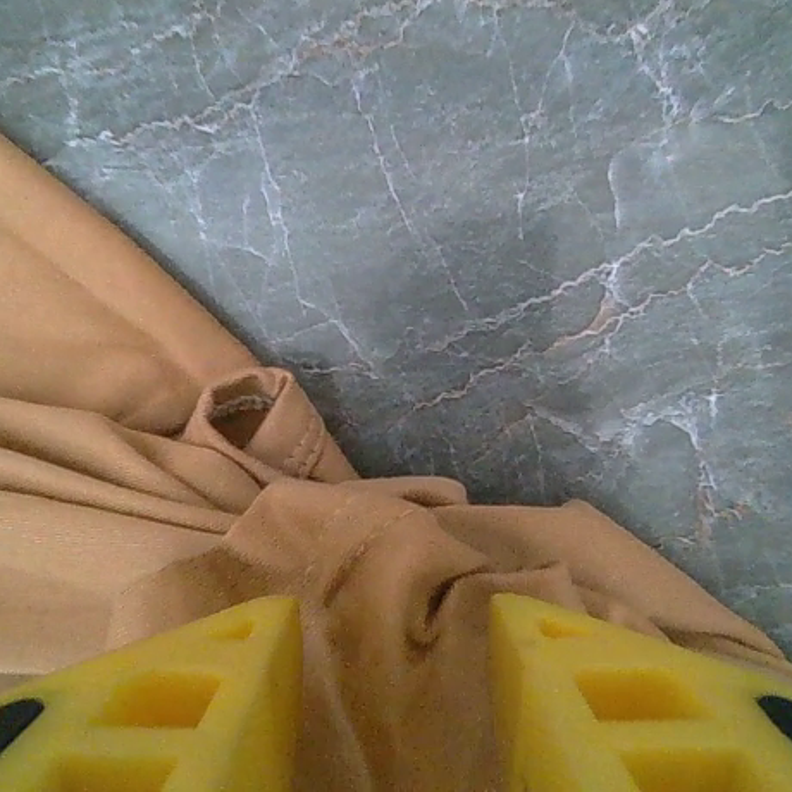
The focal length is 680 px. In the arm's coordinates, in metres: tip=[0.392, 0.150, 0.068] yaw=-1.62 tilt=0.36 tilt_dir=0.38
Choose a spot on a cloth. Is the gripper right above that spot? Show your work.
Cloth: at (73, 472)
Going straight down, the gripper lands at: (407, 589)
Error right in the image: about -0.066 m
Error up in the image: about 0.013 m
Image right, in the arm's axes = (cos(yaw), sin(yaw)) = (cos(-1.62), sin(-1.62)) = (-0.049, -0.999)
Image up, in the arm's axes = (-sin(yaw), cos(yaw)) = (0.999, -0.049)
Move = error right * image right + error up * image up = -0.066 * (-0.049, -0.999) + 0.013 * (0.999, -0.049) = (0.016, 0.065) m
Target = tip + move = (0.392, 0.150) + (0.016, 0.065) = (0.408, 0.215) m
Length of the move = sqrt(0.016^2 + 0.065^2) = 0.067 m
Lined up (within 0.02 m)? 0.067 >= 0.02, so no
